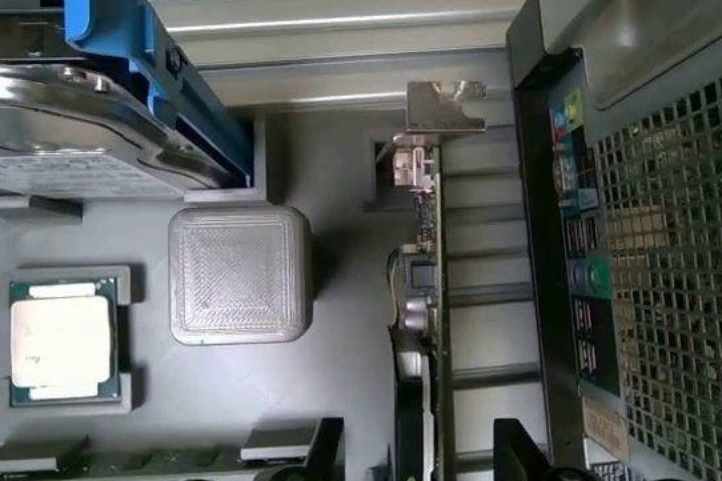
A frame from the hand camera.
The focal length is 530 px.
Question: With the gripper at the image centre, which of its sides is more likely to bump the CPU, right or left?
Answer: left

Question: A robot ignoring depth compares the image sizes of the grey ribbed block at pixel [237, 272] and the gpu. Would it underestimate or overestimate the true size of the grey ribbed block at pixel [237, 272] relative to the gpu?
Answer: overestimate

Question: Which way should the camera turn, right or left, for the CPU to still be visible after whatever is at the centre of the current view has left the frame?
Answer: left

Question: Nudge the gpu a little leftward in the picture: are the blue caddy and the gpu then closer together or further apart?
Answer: closer together

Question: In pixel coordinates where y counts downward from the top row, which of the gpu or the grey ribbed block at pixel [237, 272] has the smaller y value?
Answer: the grey ribbed block

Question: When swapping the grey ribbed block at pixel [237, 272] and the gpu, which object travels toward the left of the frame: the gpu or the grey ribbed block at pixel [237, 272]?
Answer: the gpu

